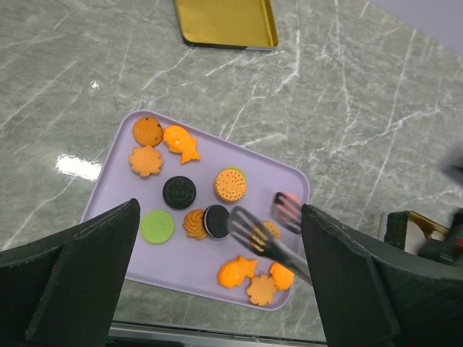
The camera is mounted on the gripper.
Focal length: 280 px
Q: Work out the vector from the gripper's fingertips to the orange round cookie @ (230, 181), giving x, y, z in mm along the camera axes x right, y up, z backward.
A: (6, 9, -263)
